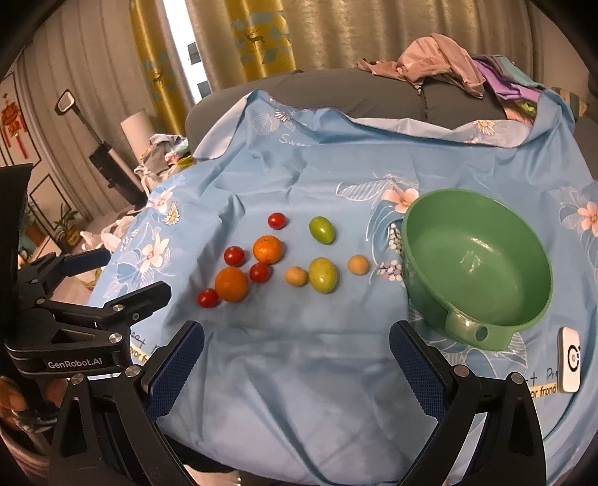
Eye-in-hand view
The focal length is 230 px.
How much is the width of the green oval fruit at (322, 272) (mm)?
35
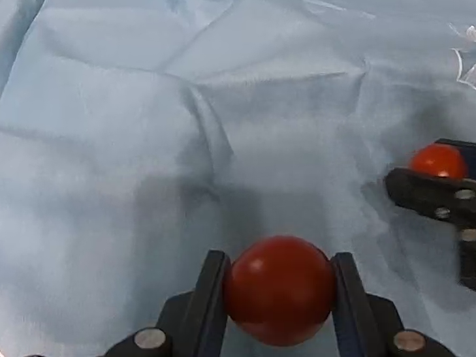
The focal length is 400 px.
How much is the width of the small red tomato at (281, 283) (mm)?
29
